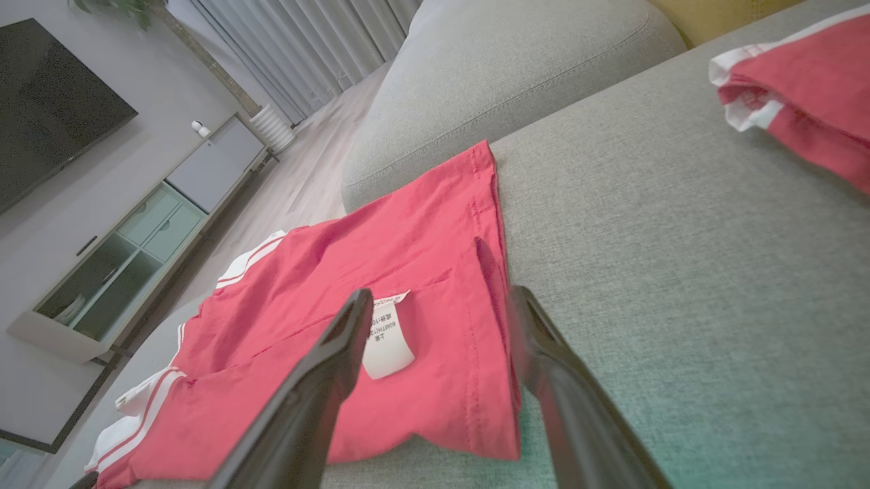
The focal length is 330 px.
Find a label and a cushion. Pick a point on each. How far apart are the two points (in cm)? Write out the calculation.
Label: at (387, 336), depth ≈ 16.2 cm
Cushion: at (725, 18), depth ≈ 33.8 cm
Gap in the image plane ≈ 45.2 cm
Depth gap = 33.8 − 16.2 = 17.6 cm
Straight-line distance = √(gap in the image plane² + depth gap²) = √(45.2² + 17.6²) = 48.5 cm
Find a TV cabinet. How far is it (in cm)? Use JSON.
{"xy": [136, 244], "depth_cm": 180.9}
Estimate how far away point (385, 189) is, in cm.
54.5
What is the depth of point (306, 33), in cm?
320.1
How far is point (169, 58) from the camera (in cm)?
267.2
